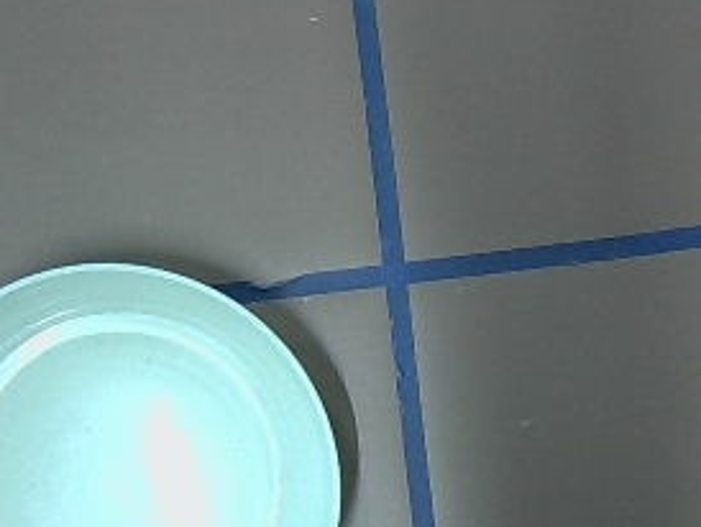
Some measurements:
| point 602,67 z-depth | 0.519 m |
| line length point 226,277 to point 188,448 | 0.077 m |
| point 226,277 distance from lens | 0.533 m |
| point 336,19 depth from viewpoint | 0.526 m |
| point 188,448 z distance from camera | 0.531 m |
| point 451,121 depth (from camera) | 0.524 m |
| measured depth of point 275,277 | 0.532 m |
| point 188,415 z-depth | 0.530 m |
